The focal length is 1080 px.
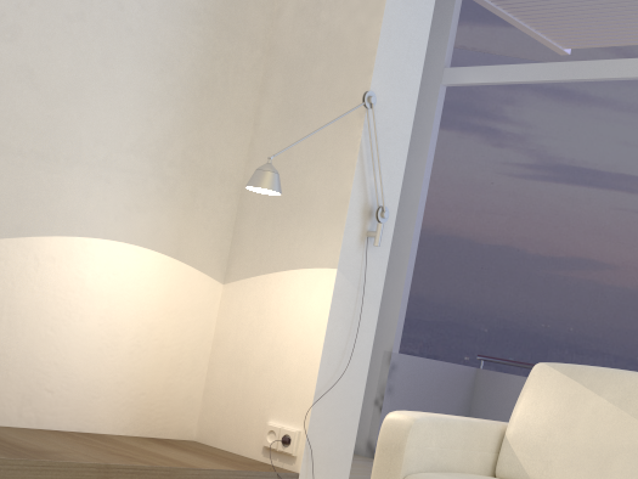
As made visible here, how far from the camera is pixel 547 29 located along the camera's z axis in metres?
8.72

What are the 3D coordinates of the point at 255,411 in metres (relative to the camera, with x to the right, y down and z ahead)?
(-0.29, 0.80, 4.99)

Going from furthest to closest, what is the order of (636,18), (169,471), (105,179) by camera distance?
1. (636,18)
2. (105,179)
3. (169,471)

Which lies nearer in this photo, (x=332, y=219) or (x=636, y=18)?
(x=332, y=219)

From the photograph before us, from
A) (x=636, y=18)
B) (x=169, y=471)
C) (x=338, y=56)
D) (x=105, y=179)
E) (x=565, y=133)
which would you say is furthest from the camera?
(x=565, y=133)

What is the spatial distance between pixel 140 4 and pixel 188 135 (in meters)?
0.64

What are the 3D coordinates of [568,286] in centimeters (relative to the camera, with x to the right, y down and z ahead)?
(253, 48, 1115)

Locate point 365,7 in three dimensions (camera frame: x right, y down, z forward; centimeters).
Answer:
(21, -106, 502)

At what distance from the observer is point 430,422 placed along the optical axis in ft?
12.5

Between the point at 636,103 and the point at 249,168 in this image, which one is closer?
the point at 249,168

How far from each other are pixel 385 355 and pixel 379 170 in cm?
312

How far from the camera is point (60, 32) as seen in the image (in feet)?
14.7

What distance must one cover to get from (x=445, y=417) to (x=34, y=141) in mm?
2017

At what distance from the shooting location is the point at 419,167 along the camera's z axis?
25.9ft

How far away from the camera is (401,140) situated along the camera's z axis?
16.8 feet

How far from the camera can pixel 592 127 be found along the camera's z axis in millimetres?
11308

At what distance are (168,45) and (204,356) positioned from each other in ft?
4.91

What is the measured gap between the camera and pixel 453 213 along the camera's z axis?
11.2 metres

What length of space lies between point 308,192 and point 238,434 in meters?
1.18

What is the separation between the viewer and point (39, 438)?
4.26 meters

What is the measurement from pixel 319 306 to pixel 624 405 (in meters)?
1.47

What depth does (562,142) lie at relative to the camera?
11298 millimetres
